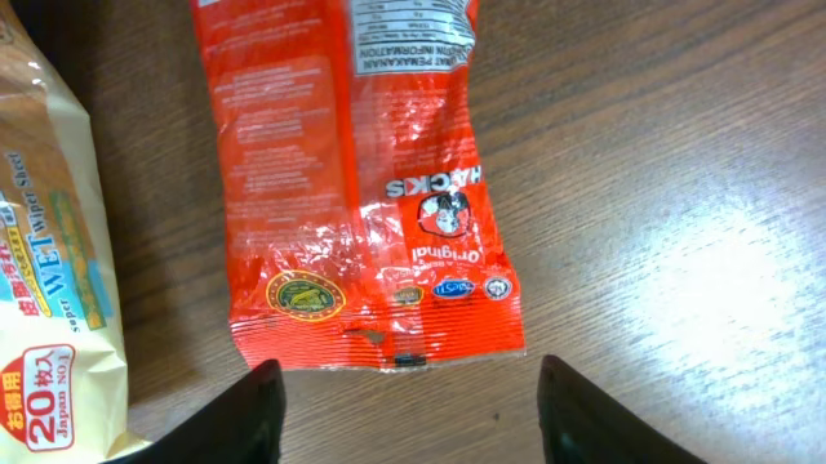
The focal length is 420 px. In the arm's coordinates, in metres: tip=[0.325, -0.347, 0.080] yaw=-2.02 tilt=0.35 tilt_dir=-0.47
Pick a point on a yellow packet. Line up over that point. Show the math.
Yellow packet: at (61, 337)
Going straight down, the gripper lands at: (410, 308)
Offset right in the picture ≈ -0.133 m
Offset up in the picture ≈ -0.013 m
Picture right, in the arm's axes = (cos(yaw), sin(yaw)) = (cos(-2.02), sin(-2.02)) = (-0.434, -0.901)
Picture up, in the arm's axes = (-sin(yaw), cos(yaw)) = (0.901, -0.434)
Move = offset right × picture right + offset up × picture up = -0.133 × (-0.434, -0.901) + (-0.013) × (0.901, -0.434) = (0.046, 0.125) m
Goal = tip + move = (0.325, -0.347) + (0.046, 0.125) = (0.371, -0.222) m
Distance to move = √(0.046² + 0.125²) = 0.133 m
Lined up to begin with (within 0.02 m)? 0.133 ≥ 0.02, so no
